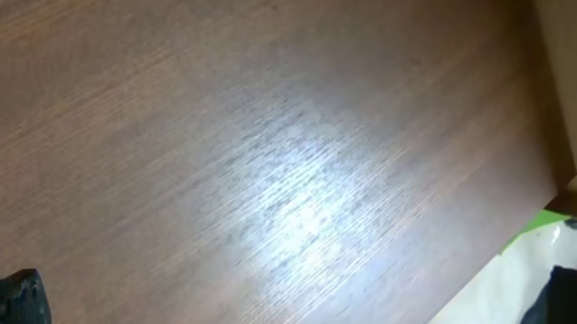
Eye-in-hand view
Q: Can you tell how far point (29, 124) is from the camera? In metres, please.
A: 0.256 m.
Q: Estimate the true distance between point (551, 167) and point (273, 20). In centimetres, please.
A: 32.9 cm.
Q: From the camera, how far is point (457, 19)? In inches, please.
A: 15.2 in.
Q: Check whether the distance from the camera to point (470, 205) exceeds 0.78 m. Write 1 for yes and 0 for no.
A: 0
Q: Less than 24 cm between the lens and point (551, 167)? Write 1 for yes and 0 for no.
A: 0
